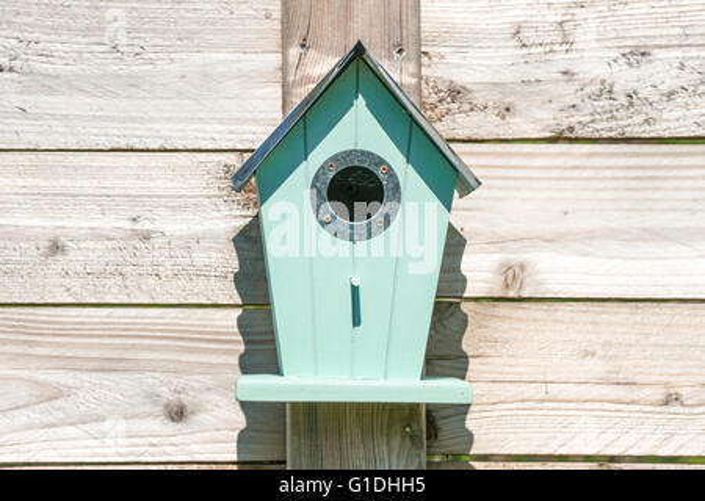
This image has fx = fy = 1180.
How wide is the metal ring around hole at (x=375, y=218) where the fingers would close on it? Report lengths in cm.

6.0 centimeters

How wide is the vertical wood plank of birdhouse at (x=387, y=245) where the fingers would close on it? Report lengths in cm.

3.0 centimeters

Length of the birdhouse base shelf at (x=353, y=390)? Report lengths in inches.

5.8 inches

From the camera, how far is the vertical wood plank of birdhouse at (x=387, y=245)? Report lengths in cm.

77.2 centimeters

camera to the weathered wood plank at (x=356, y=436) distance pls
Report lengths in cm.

84.3 centimeters

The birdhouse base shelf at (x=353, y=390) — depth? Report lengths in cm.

75.1 centimeters

